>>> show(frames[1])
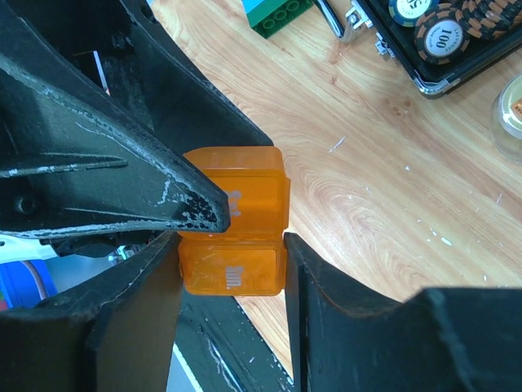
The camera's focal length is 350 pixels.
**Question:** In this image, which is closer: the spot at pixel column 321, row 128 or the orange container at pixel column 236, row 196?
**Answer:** orange container at pixel column 236, row 196

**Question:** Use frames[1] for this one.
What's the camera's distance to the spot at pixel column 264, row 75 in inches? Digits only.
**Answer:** 16.1

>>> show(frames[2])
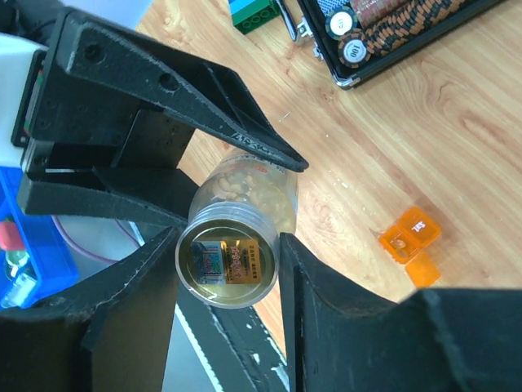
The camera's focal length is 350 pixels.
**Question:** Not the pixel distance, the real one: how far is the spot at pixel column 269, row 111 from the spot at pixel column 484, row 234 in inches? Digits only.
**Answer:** 12.2

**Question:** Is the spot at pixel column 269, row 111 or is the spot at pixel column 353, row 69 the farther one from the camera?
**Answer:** spot at pixel column 269, row 111

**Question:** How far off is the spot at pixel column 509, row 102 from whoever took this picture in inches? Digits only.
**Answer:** 14.8

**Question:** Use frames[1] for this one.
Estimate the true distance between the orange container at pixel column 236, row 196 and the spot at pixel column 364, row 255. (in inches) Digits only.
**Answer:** 10.0

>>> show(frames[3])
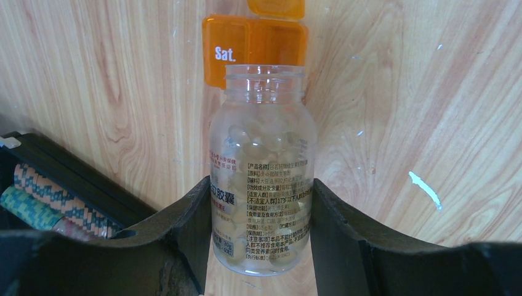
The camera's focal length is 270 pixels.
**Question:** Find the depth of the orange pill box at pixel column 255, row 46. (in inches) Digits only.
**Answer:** 5.6

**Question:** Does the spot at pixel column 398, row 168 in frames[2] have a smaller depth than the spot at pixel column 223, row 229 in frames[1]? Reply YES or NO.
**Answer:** NO.

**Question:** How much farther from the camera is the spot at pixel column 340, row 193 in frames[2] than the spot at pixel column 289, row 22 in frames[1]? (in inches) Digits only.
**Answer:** 2.6

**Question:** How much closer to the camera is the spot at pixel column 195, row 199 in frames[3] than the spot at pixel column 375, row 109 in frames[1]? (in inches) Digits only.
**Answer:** 9.1

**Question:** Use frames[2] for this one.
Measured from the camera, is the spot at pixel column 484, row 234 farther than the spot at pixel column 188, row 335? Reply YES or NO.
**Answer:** NO.

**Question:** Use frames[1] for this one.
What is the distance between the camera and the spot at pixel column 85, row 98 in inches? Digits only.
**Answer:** 3.8

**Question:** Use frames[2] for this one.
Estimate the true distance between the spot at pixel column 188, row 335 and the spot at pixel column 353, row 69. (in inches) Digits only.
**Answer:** 18.1

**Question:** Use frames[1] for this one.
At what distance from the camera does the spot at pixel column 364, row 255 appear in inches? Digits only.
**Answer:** 13.2

